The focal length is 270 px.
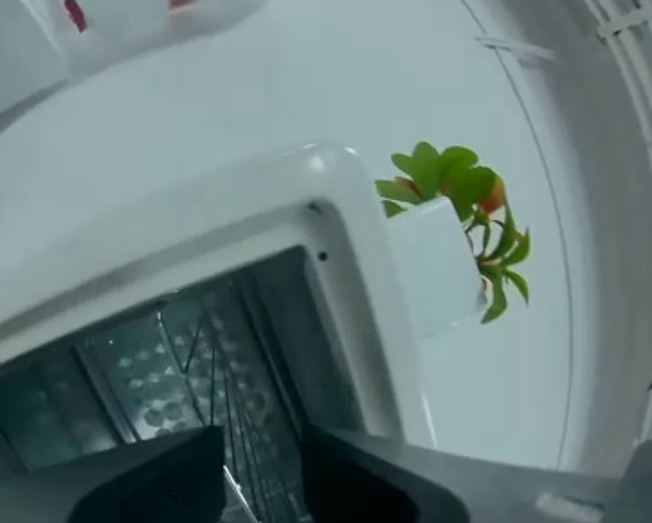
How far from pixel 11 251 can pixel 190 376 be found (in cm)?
43.3

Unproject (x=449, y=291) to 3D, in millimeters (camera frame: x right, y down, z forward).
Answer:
(62, 14, 135)

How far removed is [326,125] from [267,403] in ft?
1.740

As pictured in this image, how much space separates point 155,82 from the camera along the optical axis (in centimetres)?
41.8

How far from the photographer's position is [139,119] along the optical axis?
1.324 feet

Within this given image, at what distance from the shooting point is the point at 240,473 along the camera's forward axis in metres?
0.280

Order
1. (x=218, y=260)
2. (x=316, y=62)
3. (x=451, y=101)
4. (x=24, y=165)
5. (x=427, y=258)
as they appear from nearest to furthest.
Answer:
1. (x=218, y=260)
2. (x=427, y=258)
3. (x=24, y=165)
4. (x=316, y=62)
5. (x=451, y=101)

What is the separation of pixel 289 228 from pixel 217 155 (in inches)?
18.20

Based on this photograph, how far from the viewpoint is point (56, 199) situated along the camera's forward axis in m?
0.333

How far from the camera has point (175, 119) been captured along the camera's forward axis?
0.431 metres

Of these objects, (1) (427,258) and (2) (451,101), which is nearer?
(1) (427,258)

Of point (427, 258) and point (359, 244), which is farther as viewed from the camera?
point (427, 258)

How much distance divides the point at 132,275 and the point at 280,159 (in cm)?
5.2

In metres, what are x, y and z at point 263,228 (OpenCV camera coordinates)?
(-0.017, -0.010, 0.074)

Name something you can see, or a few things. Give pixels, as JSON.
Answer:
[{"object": "wire rack", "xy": [229, 379]}]

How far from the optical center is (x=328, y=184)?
7.9 centimetres

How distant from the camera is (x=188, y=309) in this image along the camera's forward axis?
0.277 meters

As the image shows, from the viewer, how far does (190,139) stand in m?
0.441
